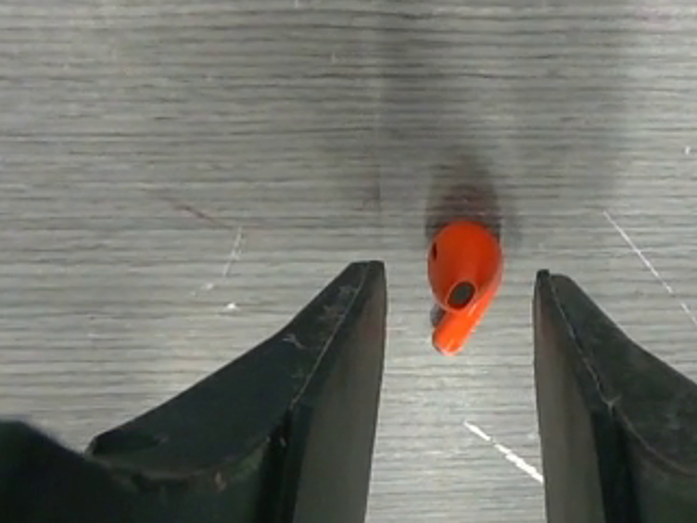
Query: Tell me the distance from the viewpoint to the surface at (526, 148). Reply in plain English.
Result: The surface at (526, 148) appears at a camera distance of 0.145 metres.
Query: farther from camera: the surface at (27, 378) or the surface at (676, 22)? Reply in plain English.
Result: Between the surface at (27, 378) and the surface at (676, 22), the more distant from the lens is the surface at (27, 378).
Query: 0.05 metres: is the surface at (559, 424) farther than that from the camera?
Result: yes
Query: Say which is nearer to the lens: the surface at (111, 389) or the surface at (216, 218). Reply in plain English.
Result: Of the surface at (111, 389) and the surface at (216, 218), the one in front from the camera's view is the surface at (216, 218).
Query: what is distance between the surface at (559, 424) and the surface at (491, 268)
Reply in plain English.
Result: distance from the surface at (559, 424) to the surface at (491, 268) is roughly 0.050 metres
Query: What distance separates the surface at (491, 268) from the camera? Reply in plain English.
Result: In camera coordinates, the surface at (491, 268) has a depth of 0.153 metres.
